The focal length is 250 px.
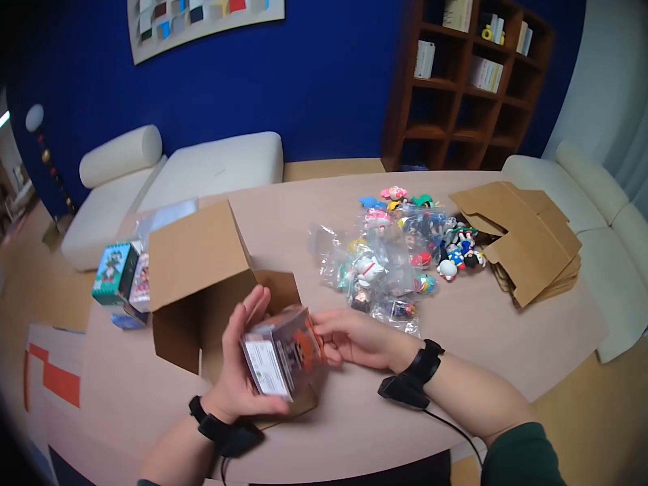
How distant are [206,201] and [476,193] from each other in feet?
2.210

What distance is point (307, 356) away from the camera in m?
0.277

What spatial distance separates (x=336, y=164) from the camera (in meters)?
1.962

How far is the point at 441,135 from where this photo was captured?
60.52 inches

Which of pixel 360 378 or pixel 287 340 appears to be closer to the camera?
pixel 287 340

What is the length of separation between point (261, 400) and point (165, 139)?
2271 millimetres

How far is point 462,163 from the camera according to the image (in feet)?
5.409

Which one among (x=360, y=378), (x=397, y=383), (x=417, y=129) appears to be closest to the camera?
(x=397, y=383)

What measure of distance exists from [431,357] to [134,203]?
186.9cm

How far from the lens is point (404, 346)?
0.952 feet

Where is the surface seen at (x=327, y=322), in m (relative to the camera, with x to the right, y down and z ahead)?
(0.004, 0.106, 0.320)

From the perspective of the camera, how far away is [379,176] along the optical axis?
2.407ft

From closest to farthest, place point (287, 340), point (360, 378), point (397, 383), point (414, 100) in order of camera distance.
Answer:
point (287, 340) → point (397, 383) → point (360, 378) → point (414, 100)

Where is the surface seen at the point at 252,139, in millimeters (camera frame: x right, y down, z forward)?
(-524, -734, 1633)

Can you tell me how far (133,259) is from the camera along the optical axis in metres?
0.376

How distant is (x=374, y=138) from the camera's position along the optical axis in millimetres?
1851

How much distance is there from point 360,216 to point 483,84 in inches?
67.11

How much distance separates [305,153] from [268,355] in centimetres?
188.2

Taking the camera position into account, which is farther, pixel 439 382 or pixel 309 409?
pixel 309 409

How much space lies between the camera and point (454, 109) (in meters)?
1.418

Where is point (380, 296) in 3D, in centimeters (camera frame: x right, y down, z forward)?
(9.3, 8.9, 40.1)

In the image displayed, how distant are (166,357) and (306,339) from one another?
200mm

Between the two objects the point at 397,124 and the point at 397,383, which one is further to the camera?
the point at 397,124
